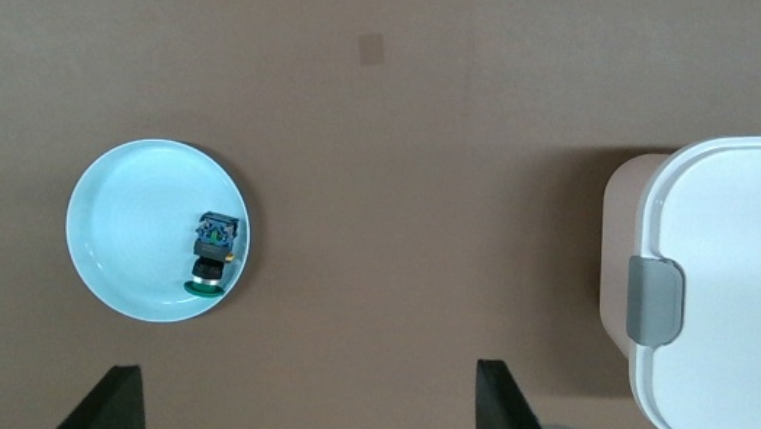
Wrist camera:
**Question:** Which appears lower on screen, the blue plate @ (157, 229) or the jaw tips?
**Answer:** In the image, the jaw tips appear lower than the blue plate @ (157, 229).

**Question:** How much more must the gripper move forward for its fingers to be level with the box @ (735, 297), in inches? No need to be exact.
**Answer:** 9in from the fingertips.

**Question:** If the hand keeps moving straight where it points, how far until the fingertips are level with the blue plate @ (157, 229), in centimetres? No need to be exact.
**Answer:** About 40cm.

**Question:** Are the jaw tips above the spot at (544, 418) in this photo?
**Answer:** Yes.

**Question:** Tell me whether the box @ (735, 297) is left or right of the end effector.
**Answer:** Pretty sure it's right.

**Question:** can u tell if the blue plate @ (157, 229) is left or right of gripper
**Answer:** I'm going with left.

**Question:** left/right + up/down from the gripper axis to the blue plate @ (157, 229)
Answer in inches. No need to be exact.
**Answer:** Move the gripper 7in to the left and 2in down.

